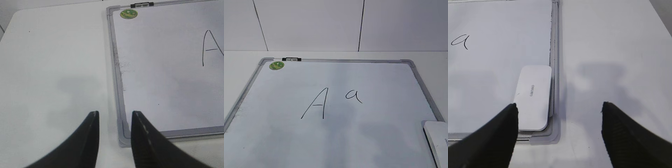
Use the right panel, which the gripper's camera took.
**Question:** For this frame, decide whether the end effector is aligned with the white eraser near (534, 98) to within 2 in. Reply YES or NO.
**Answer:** NO

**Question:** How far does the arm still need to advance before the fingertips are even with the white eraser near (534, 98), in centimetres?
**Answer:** 16.1 cm

